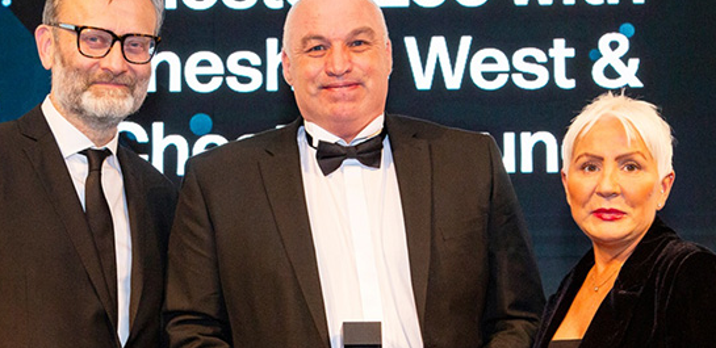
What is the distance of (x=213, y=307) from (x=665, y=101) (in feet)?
8.68

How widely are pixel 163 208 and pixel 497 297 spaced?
43.3 inches

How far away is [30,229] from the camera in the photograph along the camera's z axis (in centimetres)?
256

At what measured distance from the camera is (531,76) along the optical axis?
4429 millimetres

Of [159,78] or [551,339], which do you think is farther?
[159,78]

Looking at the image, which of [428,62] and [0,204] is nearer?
[0,204]

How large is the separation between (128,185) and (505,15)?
2.29 metres

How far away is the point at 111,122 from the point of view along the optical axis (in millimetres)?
2850

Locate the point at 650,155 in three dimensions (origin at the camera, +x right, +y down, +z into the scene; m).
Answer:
(0.79, -0.05, 2.55)

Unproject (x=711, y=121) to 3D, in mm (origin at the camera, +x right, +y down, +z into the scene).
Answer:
(1629, -241, 4386)

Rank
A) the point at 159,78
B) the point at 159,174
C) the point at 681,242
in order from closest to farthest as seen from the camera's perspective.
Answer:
the point at 681,242, the point at 159,174, the point at 159,78

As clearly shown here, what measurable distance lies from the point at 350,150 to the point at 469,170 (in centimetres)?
36

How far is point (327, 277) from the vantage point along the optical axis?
266 centimetres

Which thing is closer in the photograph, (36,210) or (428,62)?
(36,210)

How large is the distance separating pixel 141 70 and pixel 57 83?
0.26m

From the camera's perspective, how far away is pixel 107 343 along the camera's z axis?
2.59 meters

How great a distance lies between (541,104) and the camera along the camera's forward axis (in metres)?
4.42

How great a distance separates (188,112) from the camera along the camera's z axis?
4394 millimetres

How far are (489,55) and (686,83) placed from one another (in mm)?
915

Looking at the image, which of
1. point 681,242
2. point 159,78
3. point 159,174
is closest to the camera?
point 681,242

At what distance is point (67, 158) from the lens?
2787 mm

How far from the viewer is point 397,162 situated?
2789 mm

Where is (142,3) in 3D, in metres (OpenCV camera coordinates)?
(-0.68, -0.54, 2.91)
